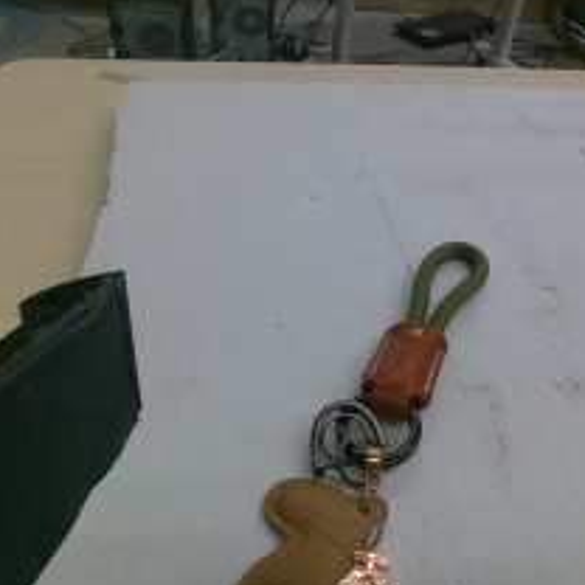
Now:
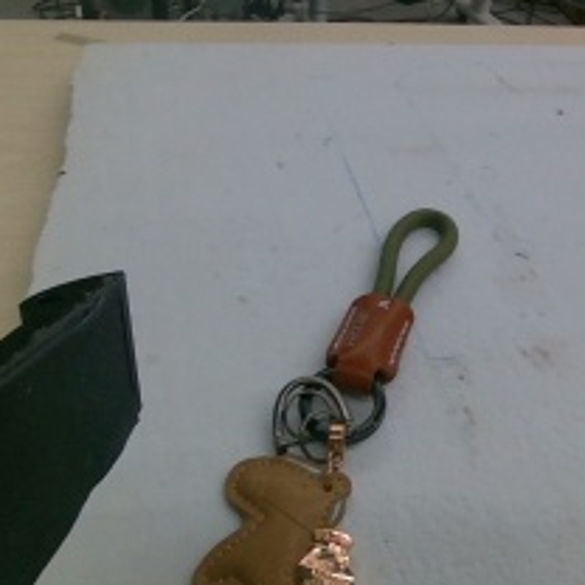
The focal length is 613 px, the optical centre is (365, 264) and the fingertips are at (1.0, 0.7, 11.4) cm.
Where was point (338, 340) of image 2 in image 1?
[374, 366]
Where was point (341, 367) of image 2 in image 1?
[377, 392]
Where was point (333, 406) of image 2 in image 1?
[369, 430]
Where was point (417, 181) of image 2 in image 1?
[447, 215]
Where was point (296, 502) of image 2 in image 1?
[334, 523]
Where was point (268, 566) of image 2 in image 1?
out of view
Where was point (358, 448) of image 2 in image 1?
[394, 472]
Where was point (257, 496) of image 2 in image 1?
[295, 516]
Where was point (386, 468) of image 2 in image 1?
[422, 493]
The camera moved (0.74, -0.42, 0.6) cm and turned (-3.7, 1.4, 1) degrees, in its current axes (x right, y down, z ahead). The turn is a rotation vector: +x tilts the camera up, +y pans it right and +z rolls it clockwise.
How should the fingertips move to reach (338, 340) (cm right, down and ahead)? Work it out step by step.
Same point in image 1: (374, 366)
Lens distortion: small
Without the rotation = (374, 366) rotated by (3.7, -1.4, -1) degrees = (360, 326)
Disparity in x = 360 - 338 = 22 px
Pixels from centre = 360 - 365 = -5 px
Depth = (focal length * move right - pixels from centre * move ahead) / disparity = (613 * 0.74 - (-5) * 0.6) / 22 = (453.62 - (-3)) / 22 = 456.62 / 22 = 20.8 cm
Right of the camera = (x - centre x) * depth / focal length = (338 - 365) * 20.8 / 613 = -0.9 cm
Down from the camera = (y - centre y) * depth / focal length = (340 - 264) * 20.8 / 613 = 2.6 cm
From the fingertips = (right, down, depth) - fingertips = (-0.9, 2.6, 20.8) - (1.0, 0.7, 11.4) = (-1.9, 1.9, 9.4) cm
Between the fingers? no
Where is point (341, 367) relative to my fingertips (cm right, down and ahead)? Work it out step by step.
Same point in image 1: (377, 392)
Lens distortion: small
Without the rotation = (377, 392) rotated by (3.7, -1.4, -1) degrees = (364, 351)
Disparity in x = 364 - 341 = 23 px
Pixels from centre = 364 - 365 = -1 px
Depth = (focal length * move right - pixels from centre * move ahead) / disparity = (613 * 0.74 - (-1) * 0.6) / 23 = (453.62 - (-0.6)) / 23 = 454.22 / 23 = 19.7 cm
Right of the camera = (x - centre x) * depth / focal length = (341 - 365) * 19.7 / 613 = -0.8 cm
Down from the camera = (y - centre y) * depth / focal length = (367 - 264) * 19.7 / 613 = 3.3 cm
From the fingertips = (right, down, depth) - fingertips = (-0.8, 3.3, 19.7) - (1.0, 0.7, 11.4) = (-1.8, 2.6, 8.3) cm
Between the fingers? no
